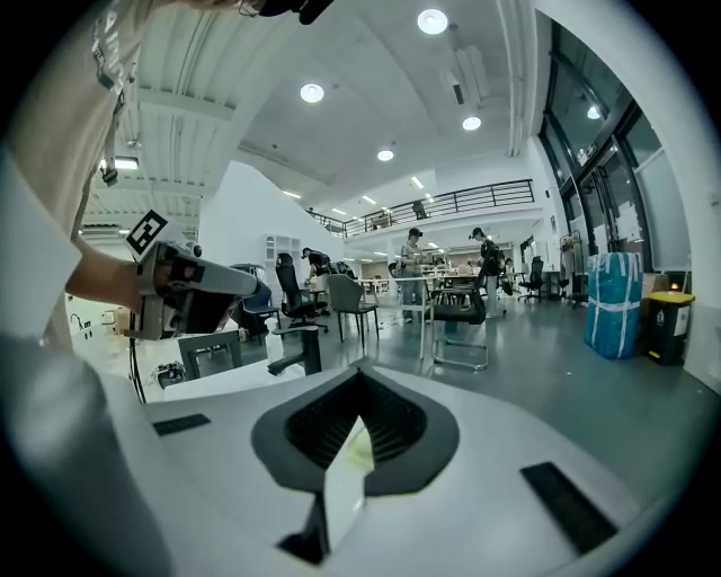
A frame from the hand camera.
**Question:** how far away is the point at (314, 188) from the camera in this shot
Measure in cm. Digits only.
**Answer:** 783.2

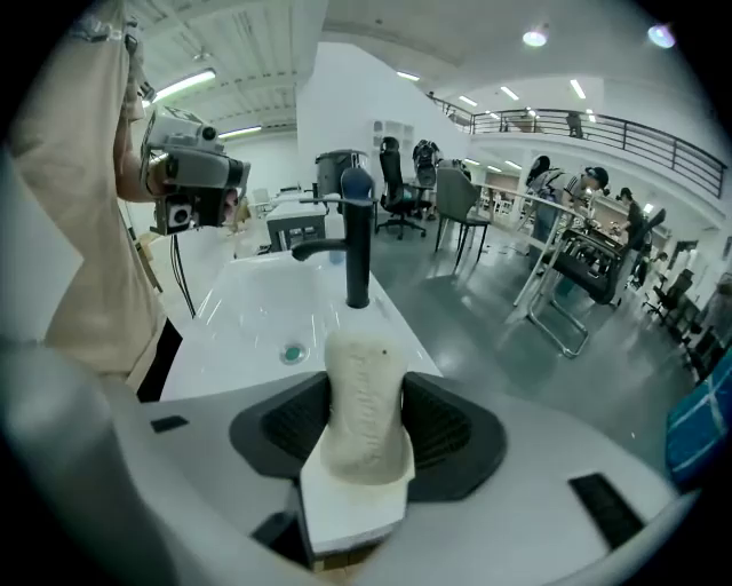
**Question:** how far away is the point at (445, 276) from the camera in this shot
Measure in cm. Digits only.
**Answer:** 139.9

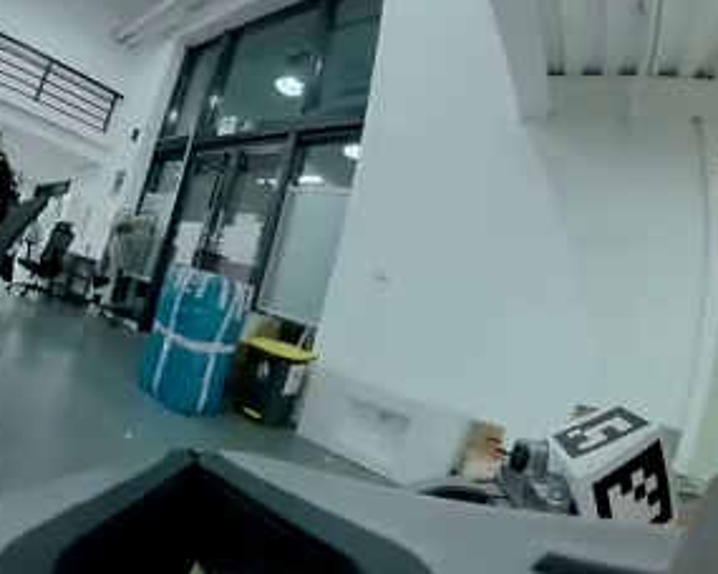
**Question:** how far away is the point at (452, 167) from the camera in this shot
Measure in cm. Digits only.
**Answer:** 278.2

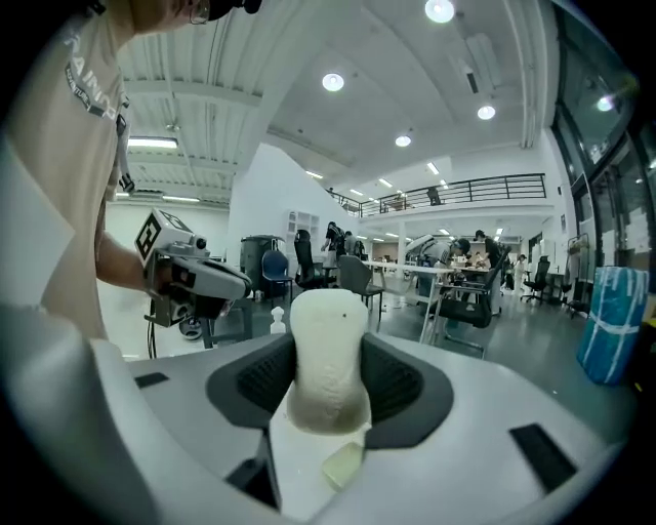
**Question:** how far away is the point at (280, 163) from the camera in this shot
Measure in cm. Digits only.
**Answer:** 357.0

